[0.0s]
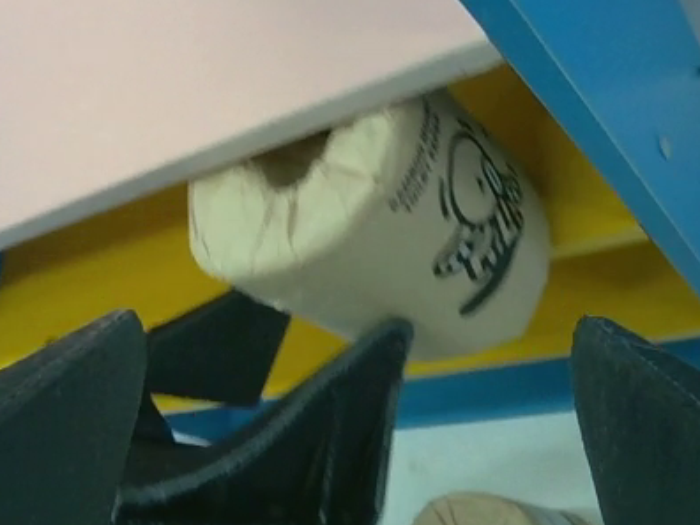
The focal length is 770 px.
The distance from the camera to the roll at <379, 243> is 0.253m.
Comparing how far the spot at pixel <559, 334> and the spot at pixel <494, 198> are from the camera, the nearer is the spot at pixel <494, 198>.
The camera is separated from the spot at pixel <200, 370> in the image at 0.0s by 0.356m.
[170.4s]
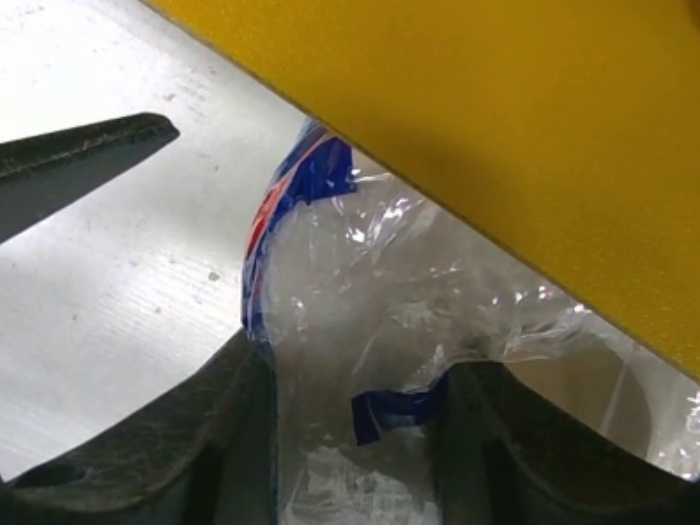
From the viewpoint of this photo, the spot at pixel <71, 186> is 0.189m away.
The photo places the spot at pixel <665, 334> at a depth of 0.096m.
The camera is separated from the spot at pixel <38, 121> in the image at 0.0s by 0.356m.
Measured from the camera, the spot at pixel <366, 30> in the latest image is 0.084m away.
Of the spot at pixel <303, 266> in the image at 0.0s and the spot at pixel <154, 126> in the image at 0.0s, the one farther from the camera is the spot at pixel <154, 126> in the image at 0.0s.
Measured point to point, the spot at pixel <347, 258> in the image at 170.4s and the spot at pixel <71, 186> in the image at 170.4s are 0.106m apart.
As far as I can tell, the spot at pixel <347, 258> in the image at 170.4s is 0.110m from the camera.
